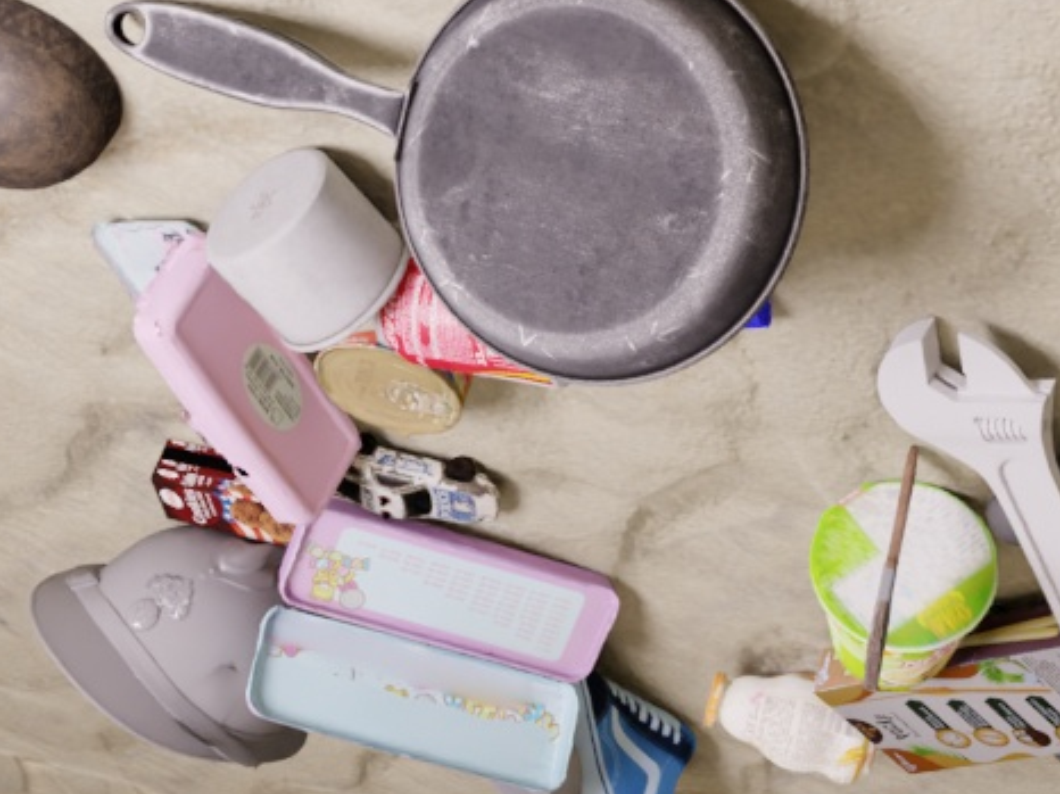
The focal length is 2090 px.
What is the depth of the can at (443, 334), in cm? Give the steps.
Edges: (409, 264), (552, 385)
True size: about 9.5 cm
Size in the image = sqrt((552 - 409)^2 + (385 - 264)^2) = 187 px
Depth = focal length * true size / size in the image = 2090 * 9.5 / 187 = 106.2 cm
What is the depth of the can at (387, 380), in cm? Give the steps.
Edges: (315, 353), (455, 425)
True size: about 8.7 cm
Size in the image = sqrt((455 - 315)^2 + (425 - 353)^2) = 157 px
Depth = focal length * true size / size in the image = 2090 * 8.7 / 157 = 115.8 cm
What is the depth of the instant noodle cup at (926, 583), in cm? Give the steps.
Edges: (892, 482), (892, 687)
True size: about 11.4 cm
Size in the image = 687 - 482 = 205 px
Depth = focal length * true size / size in the image = 2090 * 11.4 / 205 = 116.2 cm
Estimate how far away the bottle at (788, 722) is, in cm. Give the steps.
Edges: (716, 677), (864, 770)
True size: about 11.2 cm
Size in the image = sqrt((864 - 716)^2 + (770 - 677)^2) = 175 px
Depth = focal length * true size / size in the image = 2090 * 11.2 / 175 = 133.8 cm
